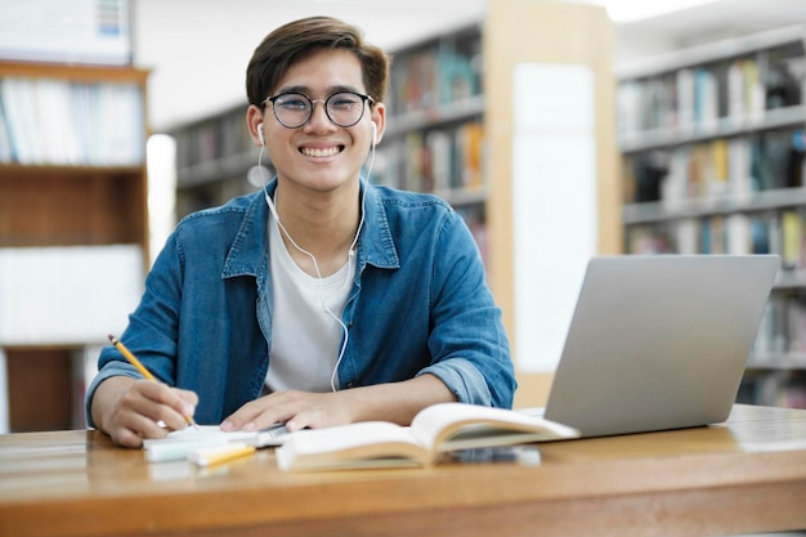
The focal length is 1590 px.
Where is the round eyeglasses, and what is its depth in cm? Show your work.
Position in the image: (304, 108)
Endpoints: (263, 104), (374, 101)
Size in the image = √((374 − 263)² + (104 − 101)²) = 111 px
True size ≈ 15.1 cm
Depth = focal length × true size / size in the image = 1590 × 15.1 / 111 = 216.3 cm
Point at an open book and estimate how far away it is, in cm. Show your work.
Position in the image: (415, 437)
Endpoints: (276, 452), (574, 429)
Size in the image = √((574 − 276)² + (452 − 429)²) = 299 px
True size ≈ 29.8 cm
Depth = focal length × true size / size in the image = 1590 × 29.8 / 299 = 158.5 cm
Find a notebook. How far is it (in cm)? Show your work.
Position in the image: (659, 340)
Endpoints: (546, 417), (778, 258)
Size in the image = √((778 − 546)² + (417 − 258)²) = 281 px
True size ≈ 30.6 cm
Depth = focal length × true size / size in the image = 1590 × 30.6 / 281 = 173.1 cm
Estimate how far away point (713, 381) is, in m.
1.816
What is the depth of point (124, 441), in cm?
175.9
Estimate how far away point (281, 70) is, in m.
2.157
